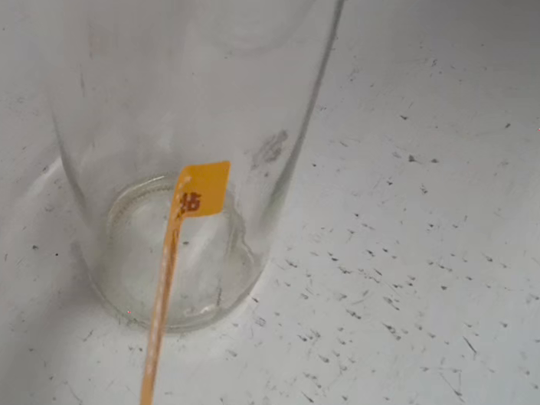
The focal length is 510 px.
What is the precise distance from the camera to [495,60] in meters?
0.316

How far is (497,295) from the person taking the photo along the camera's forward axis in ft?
0.764

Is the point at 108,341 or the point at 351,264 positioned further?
the point at 351,264

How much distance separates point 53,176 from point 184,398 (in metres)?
0.115

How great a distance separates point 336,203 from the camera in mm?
247

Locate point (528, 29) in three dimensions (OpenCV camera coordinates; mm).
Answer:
(136, -91, 335)

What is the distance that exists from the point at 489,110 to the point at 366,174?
7.7cm

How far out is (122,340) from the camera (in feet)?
0.632

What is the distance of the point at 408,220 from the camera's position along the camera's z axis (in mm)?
247

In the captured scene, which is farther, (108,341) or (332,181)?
(332,181)

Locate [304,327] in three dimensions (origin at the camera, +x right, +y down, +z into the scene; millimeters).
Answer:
(10, 45, 210)

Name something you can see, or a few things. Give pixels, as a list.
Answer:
- label (165, 290)
- bottle (189, 60)

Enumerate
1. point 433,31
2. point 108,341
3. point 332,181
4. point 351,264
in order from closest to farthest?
point 108,341
point 351,264
point 332,181
point 433,31

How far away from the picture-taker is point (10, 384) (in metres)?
0.175

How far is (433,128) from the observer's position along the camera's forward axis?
0.924ft

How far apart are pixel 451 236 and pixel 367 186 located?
3.8 cm

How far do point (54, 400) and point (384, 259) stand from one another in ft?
0.466

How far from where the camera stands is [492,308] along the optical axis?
22.9 centimetres
